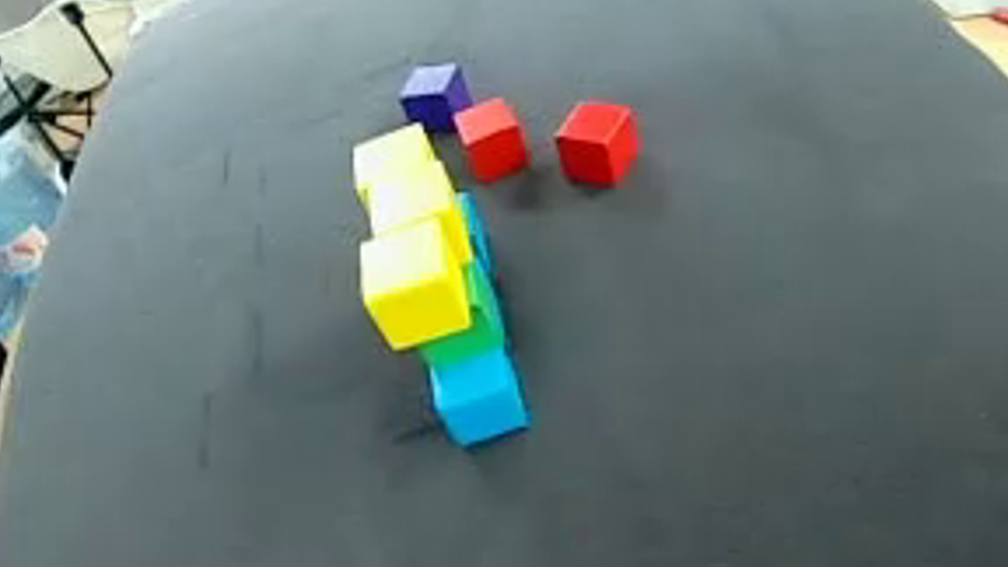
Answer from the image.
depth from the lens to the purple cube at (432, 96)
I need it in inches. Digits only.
16.0
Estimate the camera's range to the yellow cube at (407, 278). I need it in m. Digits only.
0.244
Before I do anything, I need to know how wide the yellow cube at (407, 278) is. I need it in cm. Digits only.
3.5
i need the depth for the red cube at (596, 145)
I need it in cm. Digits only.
35.8
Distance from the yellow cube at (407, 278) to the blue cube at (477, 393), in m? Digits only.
0.061
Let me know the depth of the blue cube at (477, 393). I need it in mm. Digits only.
286
